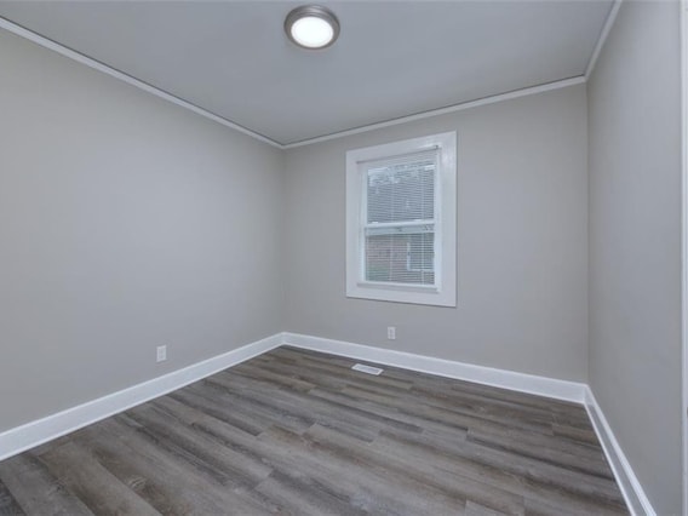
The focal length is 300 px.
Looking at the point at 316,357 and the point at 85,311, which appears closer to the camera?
the point at 85,311

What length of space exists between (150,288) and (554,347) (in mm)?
3319

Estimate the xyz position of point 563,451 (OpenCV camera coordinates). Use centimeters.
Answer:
(131, 116, 189)

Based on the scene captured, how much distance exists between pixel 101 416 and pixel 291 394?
1.37 m

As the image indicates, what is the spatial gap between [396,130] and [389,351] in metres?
2.30

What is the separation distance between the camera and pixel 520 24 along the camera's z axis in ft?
6.15

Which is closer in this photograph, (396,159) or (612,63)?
(612,63)

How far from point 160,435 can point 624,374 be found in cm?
273

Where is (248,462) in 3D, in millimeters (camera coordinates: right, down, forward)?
(-548, 1170, 1716)

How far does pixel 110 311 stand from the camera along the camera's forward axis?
218cm

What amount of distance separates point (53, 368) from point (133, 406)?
64 cm

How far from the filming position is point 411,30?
6.19 feet

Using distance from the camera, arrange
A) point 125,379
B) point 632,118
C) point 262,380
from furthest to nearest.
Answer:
point 262,380 → point 125,379 → point 632,118

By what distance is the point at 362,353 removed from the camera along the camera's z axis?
11.0ft

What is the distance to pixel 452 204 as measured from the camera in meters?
2.88

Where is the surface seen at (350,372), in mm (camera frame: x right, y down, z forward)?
(58, 1128, 3001)

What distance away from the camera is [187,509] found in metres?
1.39

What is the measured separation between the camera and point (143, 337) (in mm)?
2388

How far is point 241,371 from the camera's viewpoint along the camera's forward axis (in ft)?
9.83

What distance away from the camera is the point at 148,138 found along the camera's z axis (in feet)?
7.92

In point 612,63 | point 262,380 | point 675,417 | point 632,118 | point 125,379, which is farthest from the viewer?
point 262,380

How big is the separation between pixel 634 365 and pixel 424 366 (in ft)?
5.59
